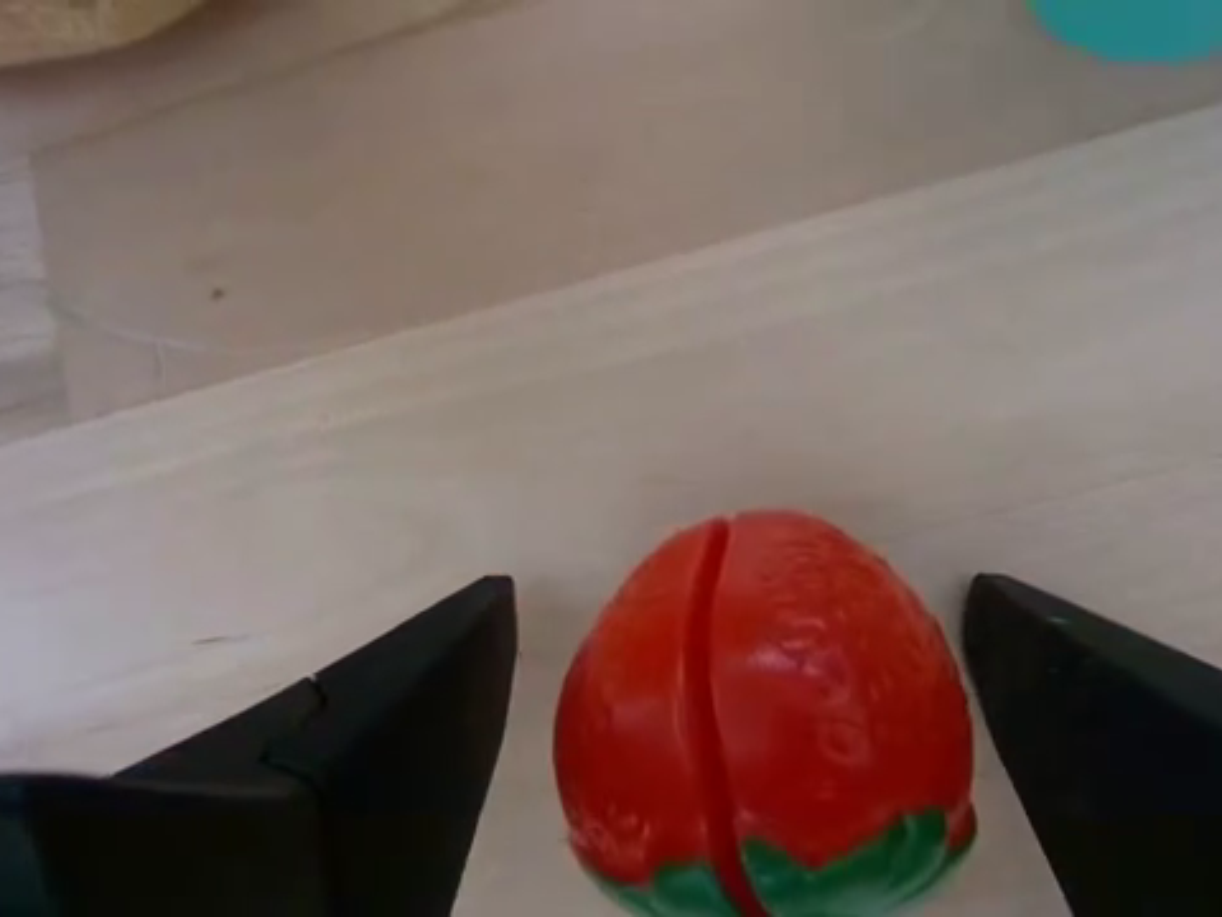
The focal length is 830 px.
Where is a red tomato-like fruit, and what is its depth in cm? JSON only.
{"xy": [767, 727], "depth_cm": 7.5}
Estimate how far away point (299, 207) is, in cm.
12.9
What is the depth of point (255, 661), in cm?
12.4
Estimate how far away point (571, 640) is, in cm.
12.0
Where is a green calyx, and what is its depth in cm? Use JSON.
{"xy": [879, 877], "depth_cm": 7.5}
